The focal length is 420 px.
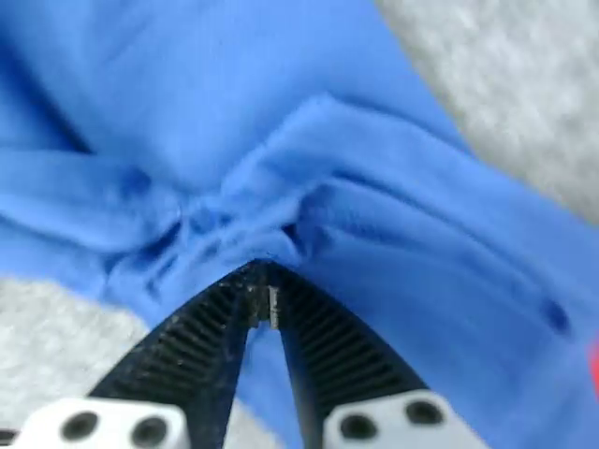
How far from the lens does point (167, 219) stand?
13.3 cm

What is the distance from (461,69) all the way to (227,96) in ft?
0.197

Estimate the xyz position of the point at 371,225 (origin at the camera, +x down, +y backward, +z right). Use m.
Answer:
(0.002, -0.125, 0.023)

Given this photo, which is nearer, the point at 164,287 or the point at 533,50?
the point at 533,50

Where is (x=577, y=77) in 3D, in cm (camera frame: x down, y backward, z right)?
(-3.4, -10.2, 6.8)

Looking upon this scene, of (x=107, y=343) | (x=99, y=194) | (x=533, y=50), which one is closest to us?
(x=533, y=50)

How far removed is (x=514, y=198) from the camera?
11.8 cm

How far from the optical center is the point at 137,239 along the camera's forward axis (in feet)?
0.442

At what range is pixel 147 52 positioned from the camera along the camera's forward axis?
112mm

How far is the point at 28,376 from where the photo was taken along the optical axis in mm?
188

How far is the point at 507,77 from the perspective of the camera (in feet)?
0.340

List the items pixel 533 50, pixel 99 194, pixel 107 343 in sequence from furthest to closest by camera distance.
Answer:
pixel 107 343 > pixel 99 194 > pixel 533 50

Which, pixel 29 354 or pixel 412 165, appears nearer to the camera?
pixel 412 165

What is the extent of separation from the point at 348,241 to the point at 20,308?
13.1 cm

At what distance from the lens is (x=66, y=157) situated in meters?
0.126

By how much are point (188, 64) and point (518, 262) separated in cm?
10.8

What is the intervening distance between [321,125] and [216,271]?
59 mm

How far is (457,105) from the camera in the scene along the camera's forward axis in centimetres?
10.8

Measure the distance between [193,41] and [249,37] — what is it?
1.5 cm

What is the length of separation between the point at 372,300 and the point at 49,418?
94 mm

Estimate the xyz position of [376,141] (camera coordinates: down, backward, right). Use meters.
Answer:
(-0.020, -0.113, 0.022)

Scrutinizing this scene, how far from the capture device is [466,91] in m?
0.106
